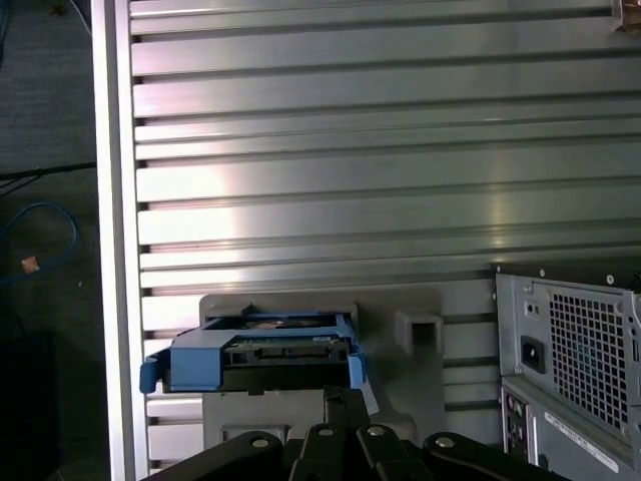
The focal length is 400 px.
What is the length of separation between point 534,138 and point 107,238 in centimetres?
40.7

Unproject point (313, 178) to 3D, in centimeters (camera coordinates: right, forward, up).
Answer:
(-0.6, 36.6, 6.1)

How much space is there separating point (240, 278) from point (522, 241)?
0.857ft

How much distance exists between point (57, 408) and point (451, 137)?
1363 mm

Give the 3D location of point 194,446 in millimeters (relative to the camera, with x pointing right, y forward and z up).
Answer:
(-116, 360, -184)

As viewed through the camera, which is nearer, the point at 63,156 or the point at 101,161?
the point at 101,161

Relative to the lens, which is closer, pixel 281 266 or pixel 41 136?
pixel 281 266

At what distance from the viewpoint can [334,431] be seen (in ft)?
0.357

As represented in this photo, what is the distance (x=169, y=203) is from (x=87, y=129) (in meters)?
1.072

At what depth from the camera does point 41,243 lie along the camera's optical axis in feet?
3.953

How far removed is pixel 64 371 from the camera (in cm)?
118.8

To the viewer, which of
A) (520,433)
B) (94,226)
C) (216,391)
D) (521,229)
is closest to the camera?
(216,391)

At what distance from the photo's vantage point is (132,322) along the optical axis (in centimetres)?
36.5

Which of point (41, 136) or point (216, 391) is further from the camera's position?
point (41, 136)

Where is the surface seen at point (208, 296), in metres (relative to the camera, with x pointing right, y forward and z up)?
(-0.102, 0.361, -0.046)

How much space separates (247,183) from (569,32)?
0.331 metres

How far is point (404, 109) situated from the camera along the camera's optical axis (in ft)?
1.199

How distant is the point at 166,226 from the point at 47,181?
1112mm

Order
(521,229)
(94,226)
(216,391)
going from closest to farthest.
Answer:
(216,391) < (521,229) < (94,226)

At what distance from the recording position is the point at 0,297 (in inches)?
47.17

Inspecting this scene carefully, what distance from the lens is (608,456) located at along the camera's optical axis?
0.714ft

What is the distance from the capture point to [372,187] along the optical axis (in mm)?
365

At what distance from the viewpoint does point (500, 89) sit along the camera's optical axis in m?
0.365
